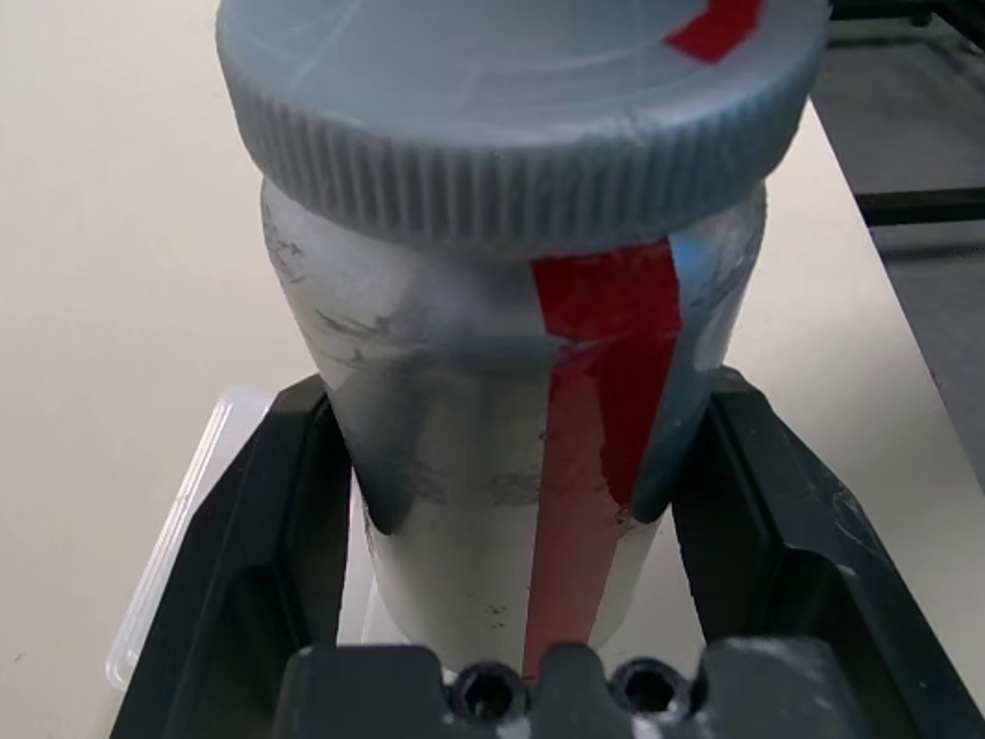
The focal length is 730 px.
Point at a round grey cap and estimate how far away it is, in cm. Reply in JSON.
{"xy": [473, 80], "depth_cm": 6.0}
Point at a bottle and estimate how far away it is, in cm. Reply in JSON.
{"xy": [517, 121], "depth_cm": 5.6}
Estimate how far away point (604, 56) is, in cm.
6.0
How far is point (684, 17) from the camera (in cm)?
6.3
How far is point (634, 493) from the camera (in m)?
0.10
